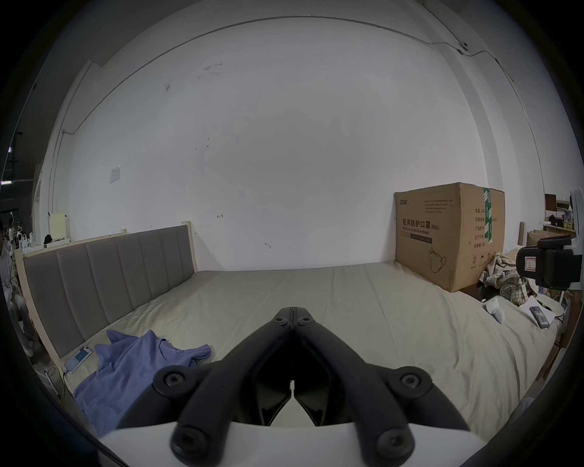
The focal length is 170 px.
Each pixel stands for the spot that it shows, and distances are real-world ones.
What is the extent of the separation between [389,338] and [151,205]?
1.78m

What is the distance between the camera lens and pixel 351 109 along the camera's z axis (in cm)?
100.3

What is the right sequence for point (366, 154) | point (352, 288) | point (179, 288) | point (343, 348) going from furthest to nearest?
point (366, 154) > point (179, 288) > point (352, 288) > point (343, 348)

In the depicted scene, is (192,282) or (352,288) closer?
(352,288)

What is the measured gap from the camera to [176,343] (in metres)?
0.40

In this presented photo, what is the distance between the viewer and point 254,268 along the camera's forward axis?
119.4 centimetres

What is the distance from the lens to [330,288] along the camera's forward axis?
31.65 inches

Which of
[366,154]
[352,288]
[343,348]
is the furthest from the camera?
[366,154]

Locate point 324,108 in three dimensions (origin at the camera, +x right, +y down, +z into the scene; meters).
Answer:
(0.228, -0.903, 1.016)

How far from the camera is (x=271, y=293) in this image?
79.3 centimetres

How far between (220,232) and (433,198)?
134.3 centimetres

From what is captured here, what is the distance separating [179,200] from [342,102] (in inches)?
57.39

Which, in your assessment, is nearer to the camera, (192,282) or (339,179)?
(192,282)

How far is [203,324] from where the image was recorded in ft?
1.71

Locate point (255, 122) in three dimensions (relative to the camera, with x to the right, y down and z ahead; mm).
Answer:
(-264, -804, 1055)

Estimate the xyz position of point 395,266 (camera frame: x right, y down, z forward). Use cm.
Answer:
(68.2, 21.5, 100.2)

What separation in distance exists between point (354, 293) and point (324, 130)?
1.04 meters

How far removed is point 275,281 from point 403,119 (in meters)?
1.53

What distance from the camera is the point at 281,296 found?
0.75 metres

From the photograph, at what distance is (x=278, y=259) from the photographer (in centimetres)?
117.6

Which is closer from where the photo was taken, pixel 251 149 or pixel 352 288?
pixel 352 288

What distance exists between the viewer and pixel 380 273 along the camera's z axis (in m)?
0.92

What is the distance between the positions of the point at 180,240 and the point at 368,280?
1200 millimetres
